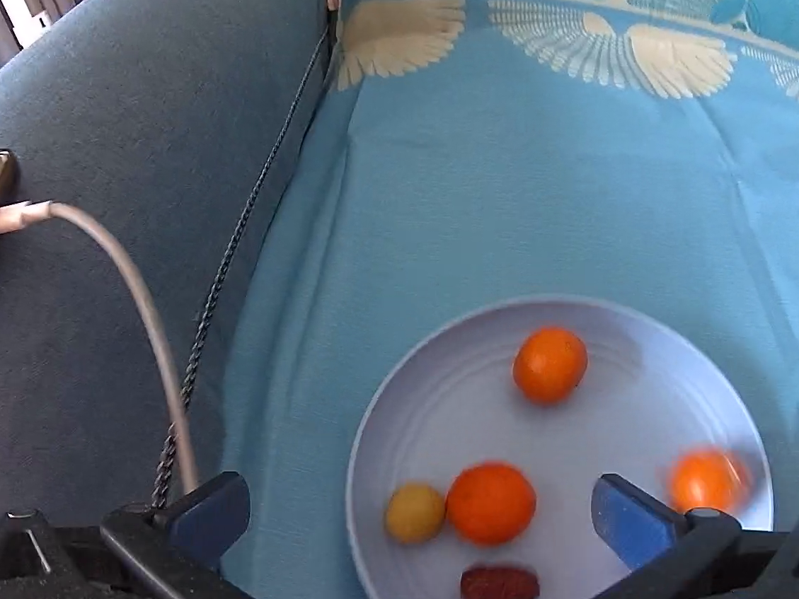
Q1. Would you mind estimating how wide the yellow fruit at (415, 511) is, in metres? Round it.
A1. about 0.03 m

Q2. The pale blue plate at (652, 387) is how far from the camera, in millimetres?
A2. about 258 mm

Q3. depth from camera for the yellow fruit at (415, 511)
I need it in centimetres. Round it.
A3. about 22 cm

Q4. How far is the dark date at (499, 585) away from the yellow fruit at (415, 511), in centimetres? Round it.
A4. about 5 cm

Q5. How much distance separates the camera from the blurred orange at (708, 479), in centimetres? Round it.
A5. about 20 cm

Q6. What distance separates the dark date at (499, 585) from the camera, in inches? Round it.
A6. about 8 in

